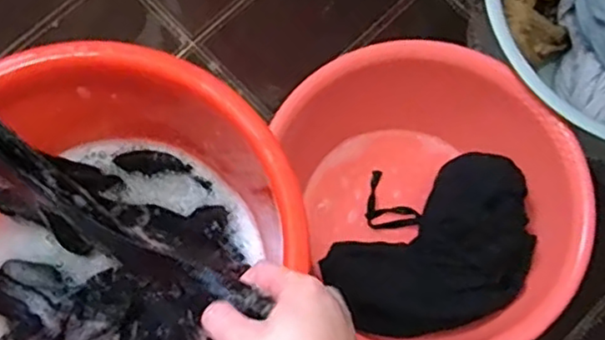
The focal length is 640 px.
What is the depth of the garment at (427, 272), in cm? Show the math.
Edge pixels: (351, 316), (528, 189)
Actual span: about 24.7 cm
Span in the image = sqrt((528 - 351)^2 + (316 - 189)^2) = 218 px
Depth = focal length * actual span / span in the image = 640 * 24.7 / 218 = 72.5 cm
